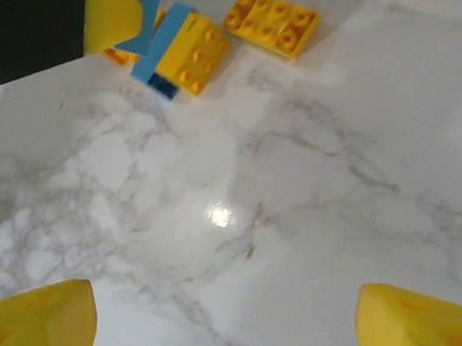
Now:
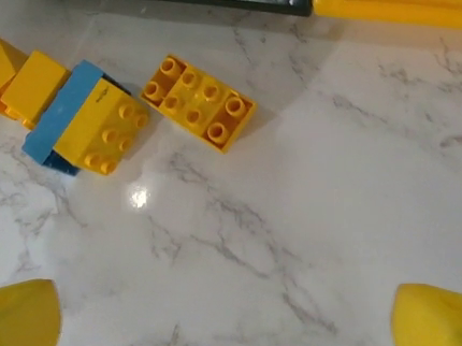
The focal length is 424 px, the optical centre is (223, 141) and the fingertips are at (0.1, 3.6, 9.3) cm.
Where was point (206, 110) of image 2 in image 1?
[276, 25]
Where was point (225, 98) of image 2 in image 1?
[292, 13]
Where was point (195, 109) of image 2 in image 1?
[267, 25]
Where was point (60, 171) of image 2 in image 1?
[160, 94]
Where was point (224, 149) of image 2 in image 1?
[293, 55]
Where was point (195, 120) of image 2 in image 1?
[267, 33]
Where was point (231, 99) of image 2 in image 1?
[297, 13]
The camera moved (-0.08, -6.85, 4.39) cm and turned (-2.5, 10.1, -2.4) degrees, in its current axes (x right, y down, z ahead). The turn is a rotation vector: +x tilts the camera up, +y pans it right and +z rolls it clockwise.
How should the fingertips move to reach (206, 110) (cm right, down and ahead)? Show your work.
Same point in image 1: (276, 25)
Lens distortion: small
Corrected for the turn = (276, 25) rotated by (2.5, -10.1, 2.4) degrees = (206, 7)
Shift in y = 7 - 110 = -103 px
Pixels from centre = 7 - 141 = -134 px
Depth = (focal length × move down - pixels from centre × move ahead) / shift = (424 × (-6.85) - (-134) × 4.39) / (-103) = (-2904.4 - (-588.26)) / (-103) = -2316.14 / (-103) = 22.5 cm
Right of the camera = (x - centre x) × depth / focal length = (206 - 223) × 22.5 / 424 = -0.9 cm
Down from the camera = (y - centre y) × depth / focal length = (110 - 141) × 22.5 / 424 = -1.6 cm
From the fingertips = (right, down, depth) - fingertips = (-0.9, -1.6, 22.5) - (0.1, 3.6, 9.3) = (-1.0, -5.2, 13.2) cm
Would the fingertips close on that exact spot? no
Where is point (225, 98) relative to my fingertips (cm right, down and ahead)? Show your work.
Same point in image 1: (292, 13)
Lens distortion: small
Corrected for the turn = (292, 13) rotated by (2.5, -10.1, 2.4) degrees = (223, -4)
Shift in y = -4 - 98 = -102 px
Pixels from centre = -4 - 141 = -145 px
Depth = (focal length × move down - pixels from centre × move ahead) / shift = (424 × (-6.85) - (-145) × 4.39) / (-102) = (-2904.4 - (-636.55)) / (-102) = -2267.85 / (-102) = 22.2 cm
Right of the camera = (x - centre x) × depth / focal length = (225 - 223) × 22.2 / 424 = 0.1 cm
Down from the camera = (y - centre y) × depth / focal length = (98 - 141) × 22.2 / 424 = -2.3 cm
From the fingertips = (right, down, depth) - fingertips = (0.1, -2.3, 22.2) - (0.1, 3.6, 9.3) = (0.0, -5.9, 12.9) cm
Would the fingertips close on that exact spot? no
